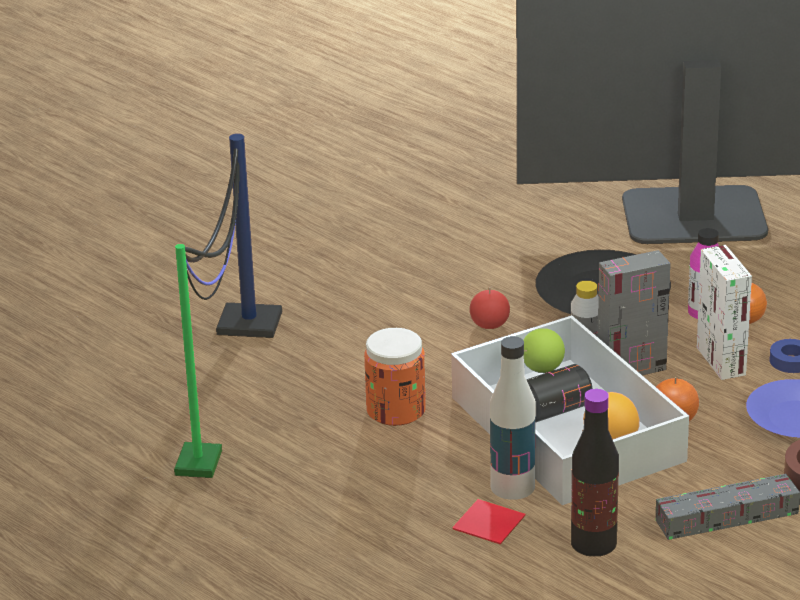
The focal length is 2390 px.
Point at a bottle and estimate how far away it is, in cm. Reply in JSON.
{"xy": [595, 481], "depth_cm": 303.6}
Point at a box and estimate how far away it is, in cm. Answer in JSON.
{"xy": [723, 312], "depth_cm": 338.8}
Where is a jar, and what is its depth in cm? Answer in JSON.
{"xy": [559, 391], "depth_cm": 333.4}
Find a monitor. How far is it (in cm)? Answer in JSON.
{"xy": [661, 105], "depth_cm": 374.2}
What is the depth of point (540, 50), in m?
3.688
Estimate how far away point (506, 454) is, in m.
3.173
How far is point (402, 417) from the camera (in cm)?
335.3
